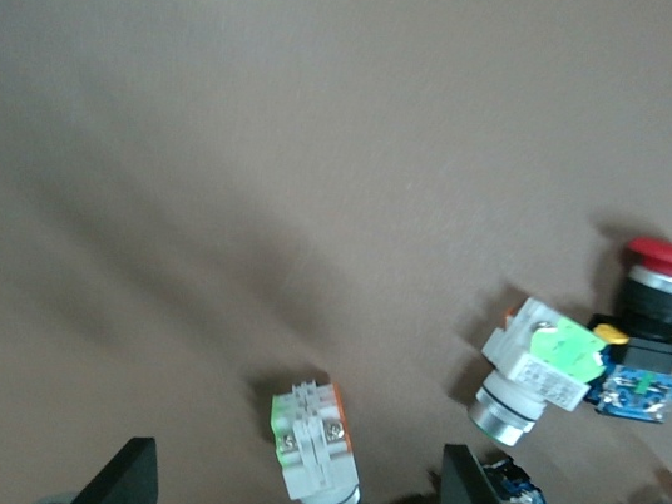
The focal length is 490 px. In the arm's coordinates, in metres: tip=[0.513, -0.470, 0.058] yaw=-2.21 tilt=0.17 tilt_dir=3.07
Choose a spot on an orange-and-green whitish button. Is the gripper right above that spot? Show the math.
Orange-and-green whitish button: at (314, 451)
Going straight down, the gripper lands at: (298, 424)
Offset right in the image ≈ 0.006 m
Offset up in the image ≈ -0.011 m
Image right, in the arm's axes = (cos(yaw), sin(yaw)) = (cos(-2.21), sin(-2.21)) = (-0.597, -0.803)
Image up, in the arm's axes = (-sin(yaw), cos(yaw)) = (0.803, -0.597)
Move = offset right · image right + offset up · image up = 0.006 · (-0.597, -0.803) + (-0.011) · (0.803, -0.597) = (-0.012, 0.002) m
Target = tip + move = (0.513, -0.470) + (-0.012, 0.002) = (0.501, -0.468) m
Length of the move = √((-0.012)² + 0.002²) = 0.012 m
Lined up (within 0.02 m)? 0.012 < 0.02, so yes
